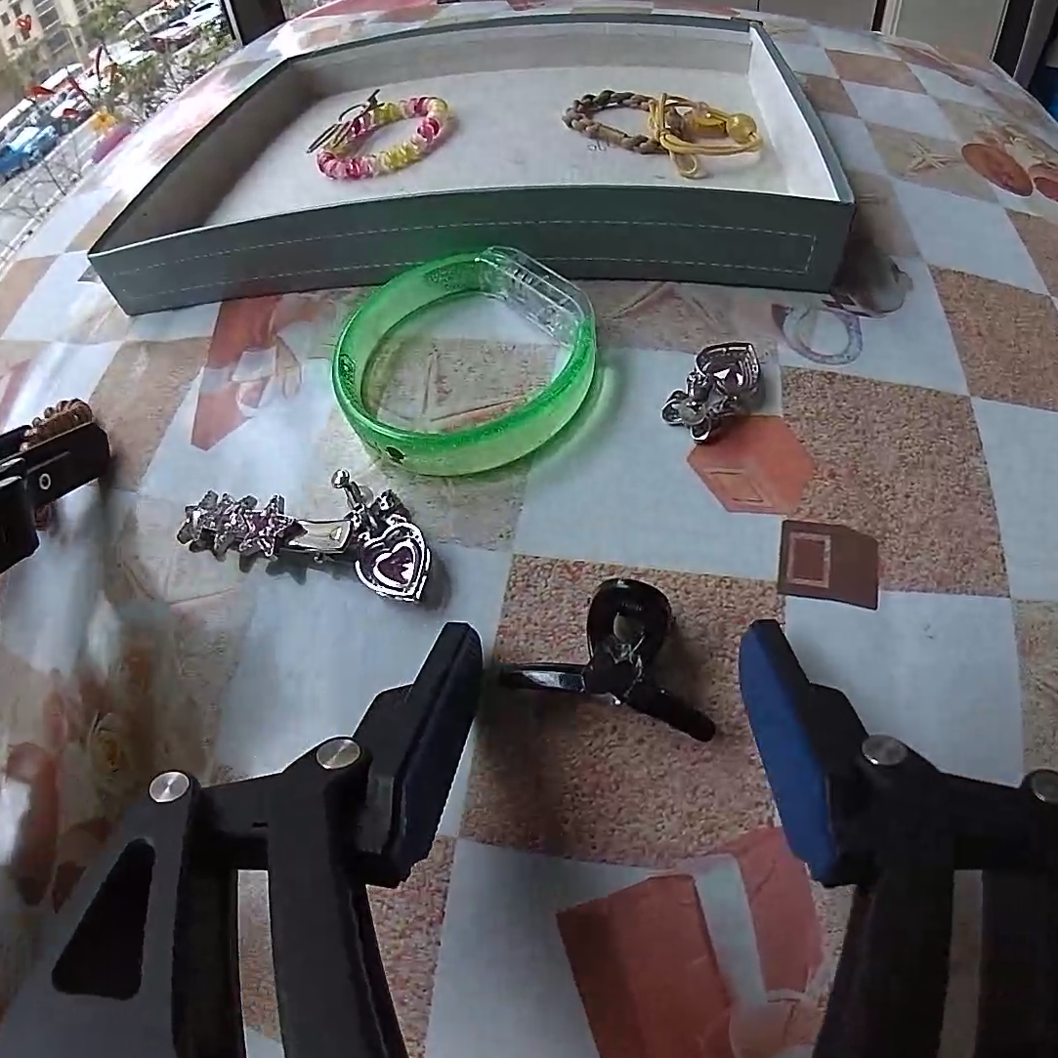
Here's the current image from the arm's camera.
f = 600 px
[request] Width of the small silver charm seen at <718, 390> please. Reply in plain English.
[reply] Best guess: 18 millimeters.
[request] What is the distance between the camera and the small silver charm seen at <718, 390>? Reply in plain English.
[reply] Roughly 155 millimeters.
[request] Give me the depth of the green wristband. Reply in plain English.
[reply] 160 millimeters from the camera.
